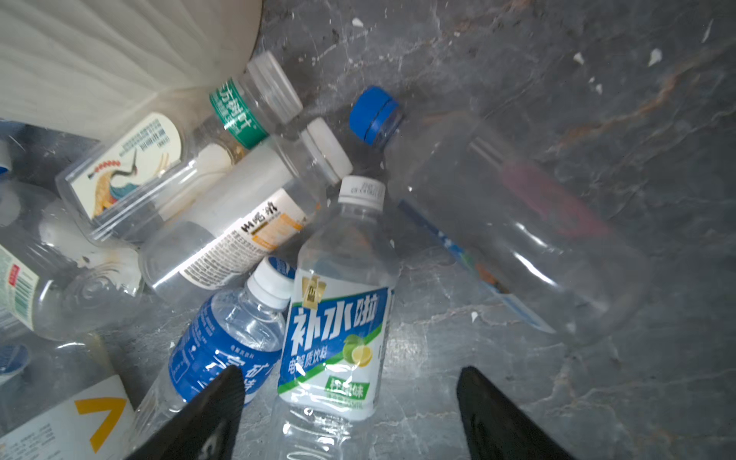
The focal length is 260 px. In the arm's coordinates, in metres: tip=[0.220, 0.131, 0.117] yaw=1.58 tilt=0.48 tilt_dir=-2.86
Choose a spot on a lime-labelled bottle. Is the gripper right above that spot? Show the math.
Lime-labelled bottle: at (338, 338)
Going straight down, the gripper lands at: (361, 325)
Gap right in the image ≈ -0.012 m
Gap up in the image ≈ -0.007 m
Image right, in the arm's axes = (cos(yaw), sin(yaw)) = (cos(1.58), sin(1.58)) = (-0.009, 1.000)
Image up, in the arm's axes = (-sin(yaw), cos(yaw)) = (-1.000, -0.009)
Move = gap right × image right + gap up × image up = -0.012 × (-0.009, 1.000) + (-0.007) × (-1.000, -0.009) = (0.007, -0.012) m
Goal = tip + move = (0.220, 0.131) + (0.007, -0.012) = (0.227, 0.119) m
Distance to move = √(0.007² + (-0.012)²) = 0.014 m
Lined up (within 0.02 m)? 0.014 < 0.02, so yes
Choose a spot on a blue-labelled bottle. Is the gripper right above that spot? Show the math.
Blue-labelled bottle: at (222, 342)
Going straight down, the gripper lands at: (361, 325)
Gap right in the image ≈ -0.082 m
Gap up in the image ≈ -0.012 m
Image right, in the arm's axes = (cos(yaw), sin(yaw)) = (cos(1.58), sin(1.58)) = (-0.009, 1.000)
Image up, in the arm's axes = (-sin(yaw), cos(yaw)) = (-1.000, -0.009)
Move = gap right × image right + gap up × image up = -0.082 × (-0.009, 1.000) + (-0.012) × (-1.000, -0.009) = (0.013, -0.082) m
Goal = tip + move = (0.220, 0.131) + (0.013, -0.082) = (0.233, 0.049) m
Distance to move = √(0.013² + (-0.082)²) = 0.083 m
Lined up (within 0.02 m)? 0.083 ≥ 0.02, so no
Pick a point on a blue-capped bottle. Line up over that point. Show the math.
Blue-capped bottle: at (497, 222)
Going straight down, the gripper lands at: (361, 325)
Gap right in the image ≈ 0.071 m
Gap up in the image ≈ 0.053 m
Image right, in the arm's axes = (cos(yaw), sin(yaw)) = (cos(1.58), sin(1.58)) = (-0.009, 1.000)
Image up, in the arm's axes = (-sin(yaw), cos(yaw)) = (-1.000, -0.009)
Move = gap right × image right + gap up × image up = 0.071 × (-0.009, 1.000) + 0.053 × (-1.000, -0.009) = (-0.054, 0.071) m
Goal = tip + move = (0.220, 0.131) + (-0.054, 0.071) = (0.166, 0.202) m
Distance to move = √((-0.054)² + 0.071²) = 0.089 m
Lined up already (within 0.02 m)? 0.089 ≥ 0.02, so no
